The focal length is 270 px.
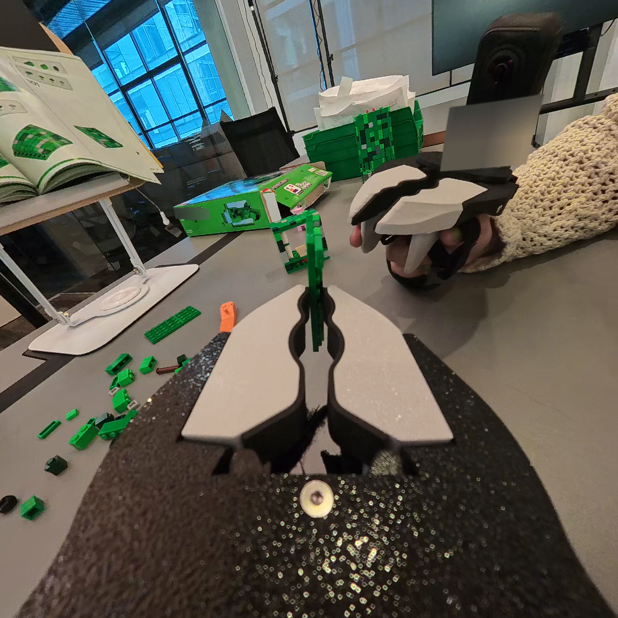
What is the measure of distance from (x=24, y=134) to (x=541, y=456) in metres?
0.529

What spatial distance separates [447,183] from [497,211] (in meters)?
0.038

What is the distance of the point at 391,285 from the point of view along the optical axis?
0.963 ft

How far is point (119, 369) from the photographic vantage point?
298 mm

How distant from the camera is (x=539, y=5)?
1837 millimetres

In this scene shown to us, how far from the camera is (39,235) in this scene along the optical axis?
10.239ft

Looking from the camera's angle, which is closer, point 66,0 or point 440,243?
point 440,243

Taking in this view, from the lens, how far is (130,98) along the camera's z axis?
4498 millimetres

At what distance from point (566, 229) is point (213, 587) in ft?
1.155

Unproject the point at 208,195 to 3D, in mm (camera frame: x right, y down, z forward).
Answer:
(-238, -273, 661)

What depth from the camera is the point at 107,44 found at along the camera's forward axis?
401.7 cm

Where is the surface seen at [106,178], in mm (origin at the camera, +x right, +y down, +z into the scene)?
(-284, -184, 391)

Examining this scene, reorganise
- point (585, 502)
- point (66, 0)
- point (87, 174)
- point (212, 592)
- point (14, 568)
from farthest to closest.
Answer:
point (66, 0) > point (87, 174) > point (14, 568) > point (585, 502) > point (212, 592)

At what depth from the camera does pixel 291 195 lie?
554 millimetres

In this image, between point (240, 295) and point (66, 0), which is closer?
point (240, 295)

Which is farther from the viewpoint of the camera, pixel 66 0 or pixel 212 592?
pixel 66 0

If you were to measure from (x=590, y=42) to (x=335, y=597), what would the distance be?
337.6 cm

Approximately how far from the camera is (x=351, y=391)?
7.5 centimetres

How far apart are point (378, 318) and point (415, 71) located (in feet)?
14.382

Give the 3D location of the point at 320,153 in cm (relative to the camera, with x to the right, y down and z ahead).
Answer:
(3.5, -42.6, 74.6)

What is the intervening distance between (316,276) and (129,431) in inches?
3.38

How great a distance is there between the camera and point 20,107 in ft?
1.020

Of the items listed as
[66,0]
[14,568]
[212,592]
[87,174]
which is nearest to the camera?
[212,592]
